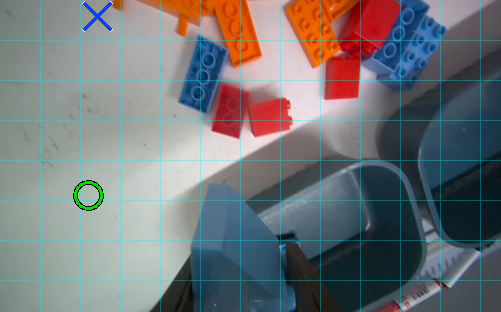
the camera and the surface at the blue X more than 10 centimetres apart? yes
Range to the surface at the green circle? around 21.8 centimetres
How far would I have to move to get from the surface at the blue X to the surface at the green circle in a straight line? around 19.0 centimetres
